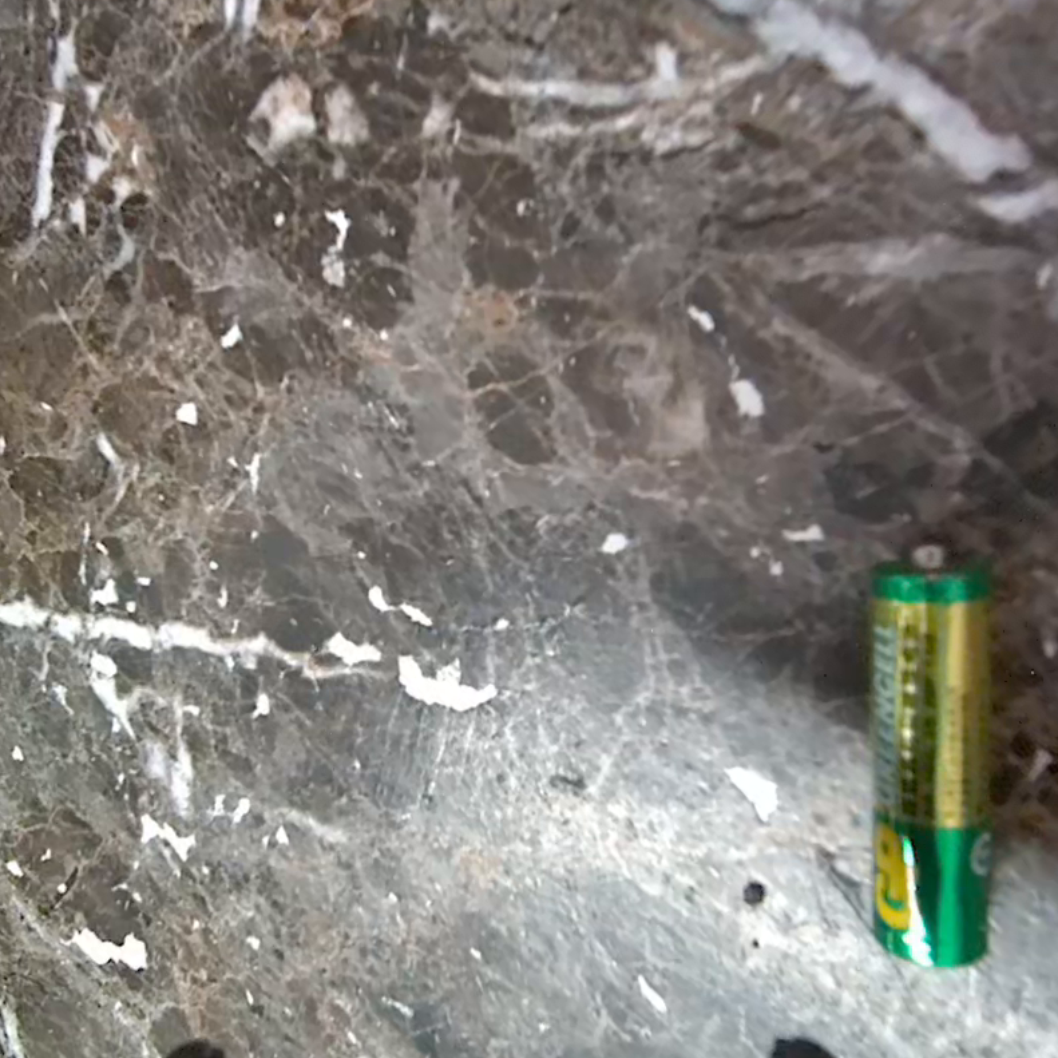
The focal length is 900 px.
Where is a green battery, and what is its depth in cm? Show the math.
Pixel: (930, 605)
Edge pixels: (929, 568), (933, 964)
Apparent size = √((933 − 929)² + (964 − 568)²) = 396 px
Physical size ≈ 4.7 cm
Distance from the camera = focal length × physical size / apparent size = 900 × 4.7 / 396 = 10.7 cm
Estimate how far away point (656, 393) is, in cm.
13.6
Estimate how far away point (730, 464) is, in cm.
13.1
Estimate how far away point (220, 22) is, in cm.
17.1
